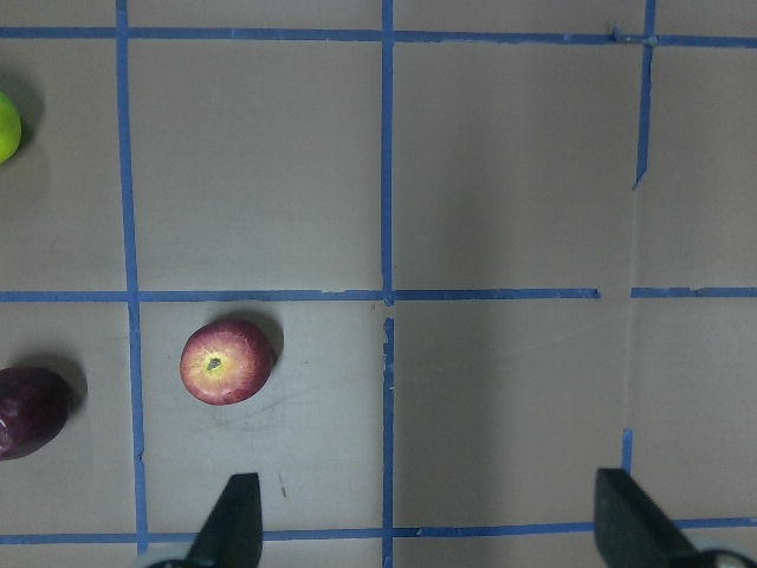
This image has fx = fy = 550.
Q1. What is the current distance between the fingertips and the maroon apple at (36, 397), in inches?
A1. 17.1 in

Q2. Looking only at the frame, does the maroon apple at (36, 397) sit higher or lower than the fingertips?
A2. higher

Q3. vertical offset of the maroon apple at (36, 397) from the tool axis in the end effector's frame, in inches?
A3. 2.8 in down

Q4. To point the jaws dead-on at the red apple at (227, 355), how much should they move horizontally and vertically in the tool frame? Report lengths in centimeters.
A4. 14.4 cm left and 3.4 cm down

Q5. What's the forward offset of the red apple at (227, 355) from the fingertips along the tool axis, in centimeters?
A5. 29.6 cm

